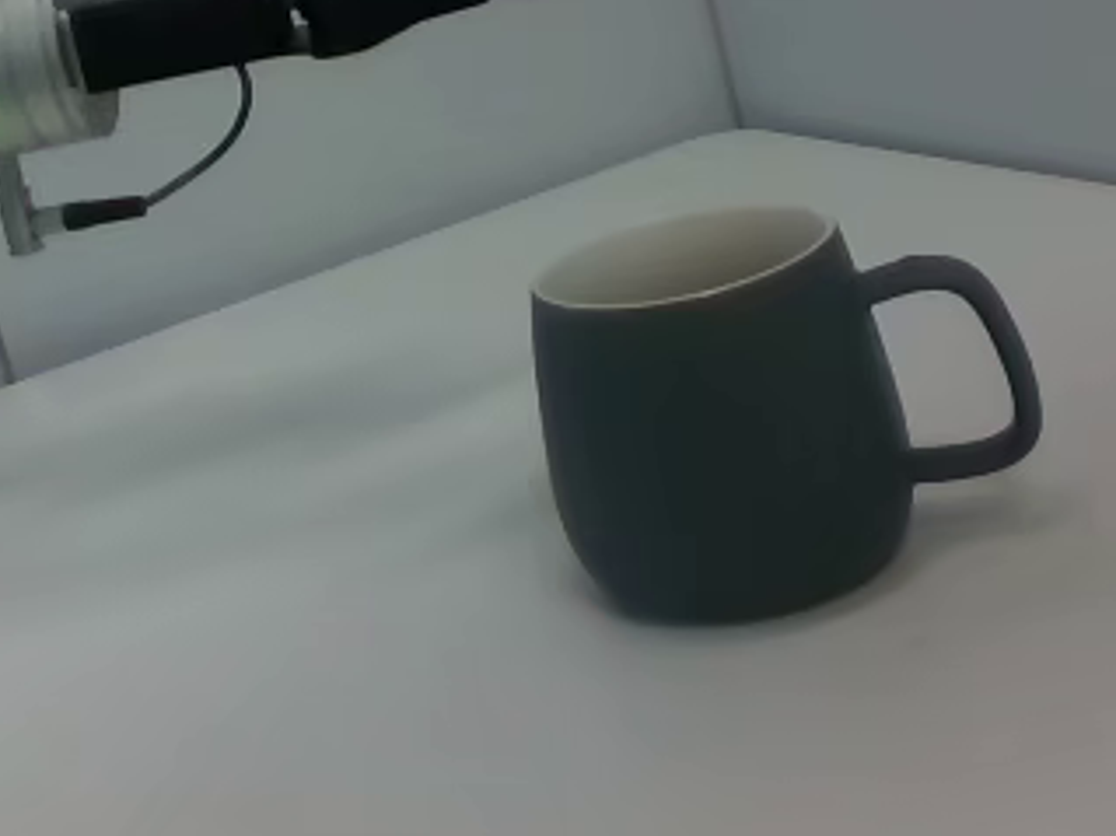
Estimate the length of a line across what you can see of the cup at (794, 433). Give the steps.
Actual size ≈ 10.4 cm
Edge pixels: (757, 212), (822, 598)
Size in pixels = √((822 − 757)² + (598 − 212)²) = 391 px
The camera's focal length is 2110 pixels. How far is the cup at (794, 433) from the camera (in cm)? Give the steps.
Distance from the camera = focal length × actual size ÷ size in pixels = 2110 × 10.4 ÷ 391 = 56.1 cm
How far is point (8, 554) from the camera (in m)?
0.714
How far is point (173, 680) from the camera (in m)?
0.586
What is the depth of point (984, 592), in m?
0.519
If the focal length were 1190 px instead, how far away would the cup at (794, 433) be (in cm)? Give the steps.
Distance from the camera = focal length × actual size ÷ size in pixels = 1190 × 10.4 ÷ 391 = 31.7 cm
